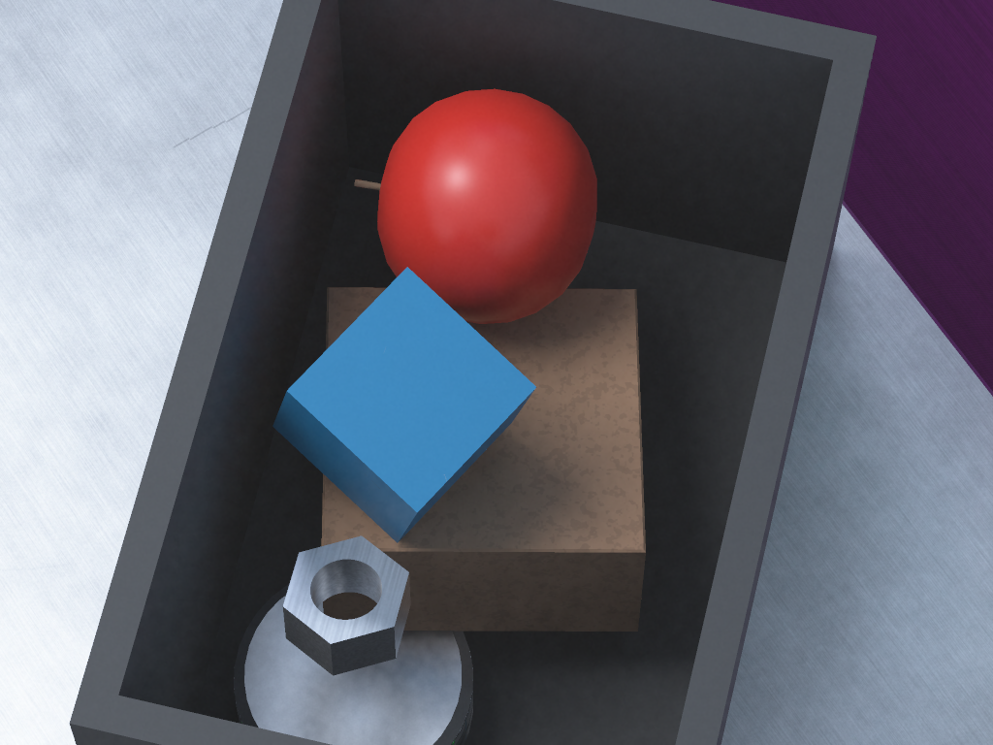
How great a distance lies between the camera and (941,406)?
143.6 cm

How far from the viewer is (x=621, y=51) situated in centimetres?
133.3

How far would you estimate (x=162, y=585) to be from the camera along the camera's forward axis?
49.22 inches

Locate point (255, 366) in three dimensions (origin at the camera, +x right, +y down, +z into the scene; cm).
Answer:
(-8.5, -0.2, 134.5)

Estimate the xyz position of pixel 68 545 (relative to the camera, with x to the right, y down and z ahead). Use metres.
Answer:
(-0.158, 0.064, 1.413)

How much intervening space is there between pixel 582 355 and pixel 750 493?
137 millimetres

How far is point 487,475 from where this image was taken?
4.359 ft

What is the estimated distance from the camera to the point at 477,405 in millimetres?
1266

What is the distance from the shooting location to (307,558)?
129.9 centimetres

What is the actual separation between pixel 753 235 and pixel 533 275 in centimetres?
15.1

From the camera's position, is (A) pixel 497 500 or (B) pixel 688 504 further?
(B) pixel 688 504

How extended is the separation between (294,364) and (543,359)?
0.123 metres

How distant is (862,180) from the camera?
2086 mm

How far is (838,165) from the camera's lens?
4.220ft

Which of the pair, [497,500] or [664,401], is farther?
[664,401]

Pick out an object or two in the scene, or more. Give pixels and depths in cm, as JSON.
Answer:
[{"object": "cube", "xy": [401, 404], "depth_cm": 126.3}]

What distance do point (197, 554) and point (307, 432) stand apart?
63mm
